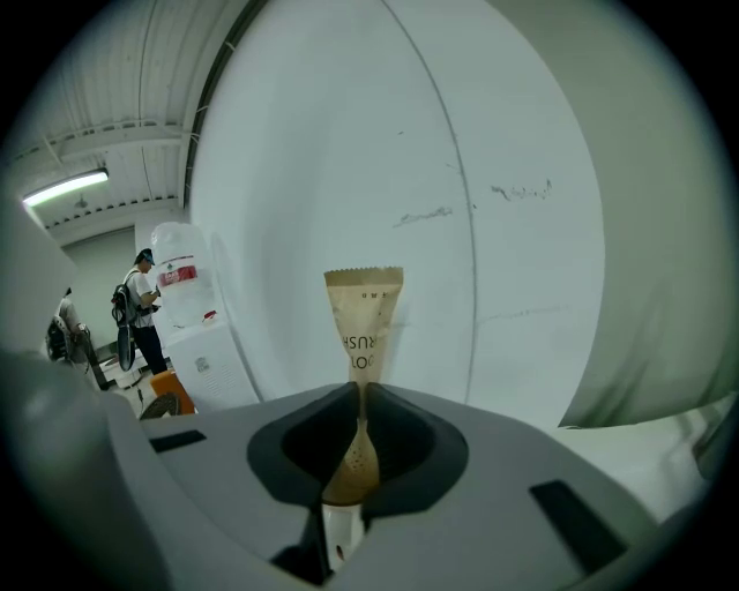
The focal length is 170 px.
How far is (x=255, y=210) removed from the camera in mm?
298

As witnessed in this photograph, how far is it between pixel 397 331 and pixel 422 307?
0.122 ft

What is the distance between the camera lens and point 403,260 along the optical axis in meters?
0.146

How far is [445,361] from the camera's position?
145 mm

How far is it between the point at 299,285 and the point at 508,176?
26.5cm

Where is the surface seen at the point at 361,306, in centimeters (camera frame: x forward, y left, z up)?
(10.9, 0.3, -0.6)

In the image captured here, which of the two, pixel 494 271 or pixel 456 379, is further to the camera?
pixel 456 379

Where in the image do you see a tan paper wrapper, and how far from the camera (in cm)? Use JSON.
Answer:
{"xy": [364, 329], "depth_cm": 10.8}

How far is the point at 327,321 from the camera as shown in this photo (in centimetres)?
23.2

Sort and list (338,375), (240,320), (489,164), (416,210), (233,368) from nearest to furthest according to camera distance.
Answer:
(489,164)
(416,210)
(338,375)
(240,320)
(233,368)

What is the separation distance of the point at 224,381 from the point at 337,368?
760 millimetres

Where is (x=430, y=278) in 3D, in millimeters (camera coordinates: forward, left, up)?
(136, -52, 15)

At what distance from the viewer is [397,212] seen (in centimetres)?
13.8

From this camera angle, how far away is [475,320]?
0.399 ft

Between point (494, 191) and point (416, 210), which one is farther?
point (416, 210)

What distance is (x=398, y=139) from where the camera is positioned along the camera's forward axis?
117mm

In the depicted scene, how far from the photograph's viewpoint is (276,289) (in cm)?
30.6

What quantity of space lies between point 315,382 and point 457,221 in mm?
337
